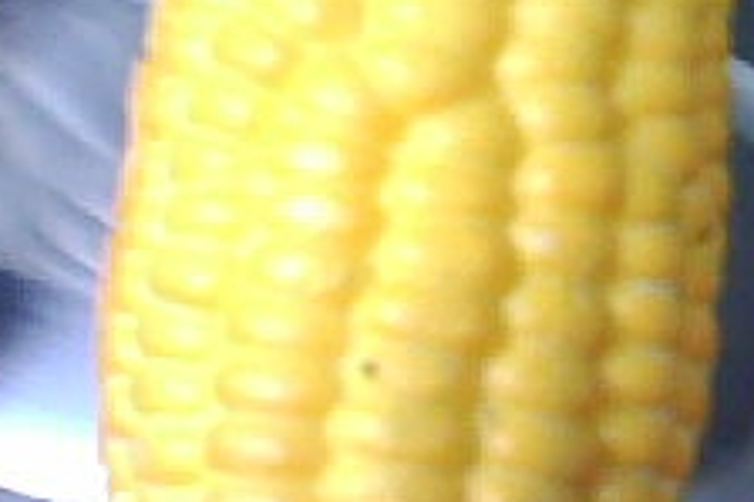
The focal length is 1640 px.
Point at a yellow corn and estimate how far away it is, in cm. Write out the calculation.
Position in the image: (419, 254)
Endpoints: (110, 285), (713, 347)
Apparent span = sqrt((713 - 110)^2 + (347 - 285)^2) = 606 px
Real span ≈ 3.7 cm
Depth = focal length * real span / apparent span = 1640 * 3.7 / 606 = 10.0 cm
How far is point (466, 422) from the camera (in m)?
0.09
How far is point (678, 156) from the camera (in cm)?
9.7
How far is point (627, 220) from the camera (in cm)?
9.6
